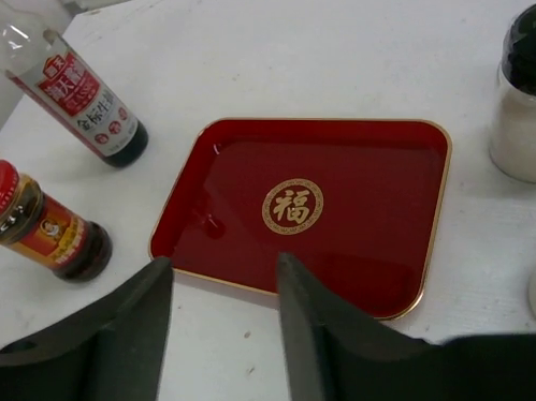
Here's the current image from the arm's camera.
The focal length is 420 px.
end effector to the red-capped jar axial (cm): 13.3
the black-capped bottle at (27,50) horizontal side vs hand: left
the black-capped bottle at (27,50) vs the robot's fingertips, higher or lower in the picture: higher
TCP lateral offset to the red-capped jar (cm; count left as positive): 17.9
